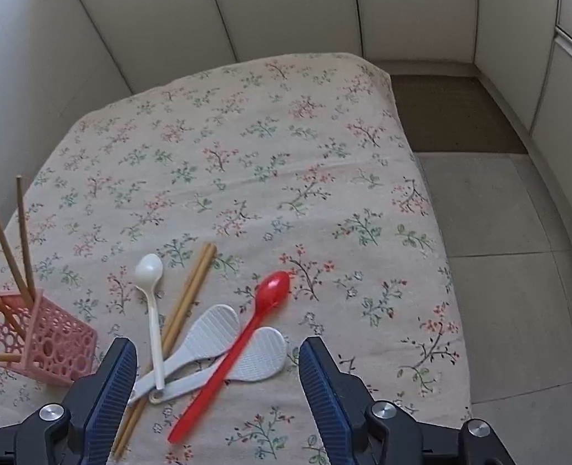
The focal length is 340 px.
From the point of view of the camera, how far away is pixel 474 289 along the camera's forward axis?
609mm

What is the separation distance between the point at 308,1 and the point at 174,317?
92.3 cm

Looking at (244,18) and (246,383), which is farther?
(244,18)

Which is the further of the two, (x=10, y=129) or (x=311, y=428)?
(x=10, y=129)

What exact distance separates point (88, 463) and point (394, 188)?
1.218 feet

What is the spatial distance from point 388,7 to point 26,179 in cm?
107.0

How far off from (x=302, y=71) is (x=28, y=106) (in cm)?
62.5

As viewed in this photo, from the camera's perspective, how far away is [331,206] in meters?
0.364

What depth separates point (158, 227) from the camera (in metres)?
0.390

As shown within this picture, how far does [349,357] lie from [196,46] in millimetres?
1009

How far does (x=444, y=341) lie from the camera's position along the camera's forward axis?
265mm

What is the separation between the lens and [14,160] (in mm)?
556

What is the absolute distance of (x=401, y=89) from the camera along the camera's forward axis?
3.282 ft

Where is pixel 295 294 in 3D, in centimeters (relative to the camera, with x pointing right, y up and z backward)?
(1.0, -5.7, -31.5)

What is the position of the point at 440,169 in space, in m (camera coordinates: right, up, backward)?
(0.397, 0.162, -0.796)

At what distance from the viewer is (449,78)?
1.020 m

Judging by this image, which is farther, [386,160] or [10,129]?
[10,129]

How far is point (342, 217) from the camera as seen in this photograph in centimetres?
35.2

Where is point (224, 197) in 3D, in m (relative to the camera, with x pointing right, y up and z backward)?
(-0.073, 0.042, -0.401)

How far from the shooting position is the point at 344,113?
0.455 m

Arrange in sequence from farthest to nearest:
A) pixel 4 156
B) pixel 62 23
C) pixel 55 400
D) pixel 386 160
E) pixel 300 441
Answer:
1. pixel 62 23
2. pixel 4 156
3. pixel 386 160
4. pixel 55 400
5. pixel 300 441

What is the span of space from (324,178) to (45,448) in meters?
0.375

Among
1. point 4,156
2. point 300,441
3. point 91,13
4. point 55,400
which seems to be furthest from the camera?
point 91,13
